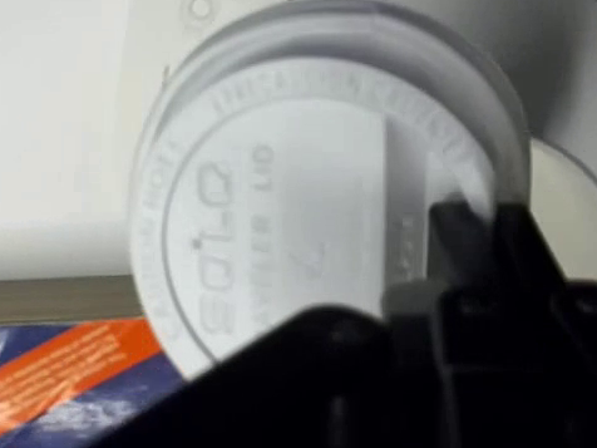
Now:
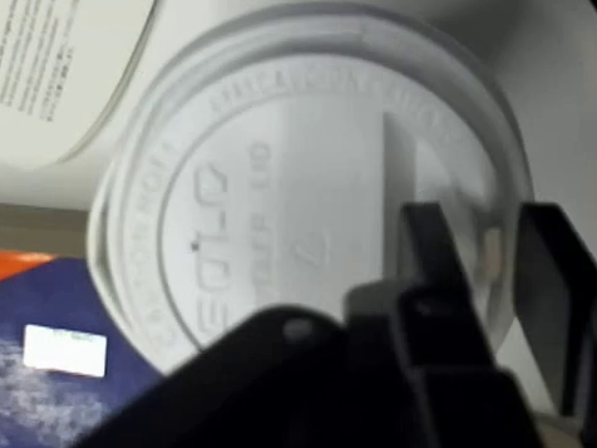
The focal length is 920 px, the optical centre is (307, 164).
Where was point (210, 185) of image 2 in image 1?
moved
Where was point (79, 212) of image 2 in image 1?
hidden
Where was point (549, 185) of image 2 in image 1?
out of view
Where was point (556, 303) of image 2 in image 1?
on the gripper
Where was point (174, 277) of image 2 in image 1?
moved
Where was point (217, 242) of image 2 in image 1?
moved
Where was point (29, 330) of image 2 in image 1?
hidden
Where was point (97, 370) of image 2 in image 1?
hidden
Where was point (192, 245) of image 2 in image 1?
moved
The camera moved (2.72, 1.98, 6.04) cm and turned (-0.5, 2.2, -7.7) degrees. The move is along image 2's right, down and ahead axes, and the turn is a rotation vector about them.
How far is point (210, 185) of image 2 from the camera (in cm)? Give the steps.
In image 1: it moved, so can't triangulate
Depth ≈ 18.0 cm
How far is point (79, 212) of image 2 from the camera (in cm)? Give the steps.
In image 1: hidden, so can't triangulate
Depth ≈ 32.4 cm
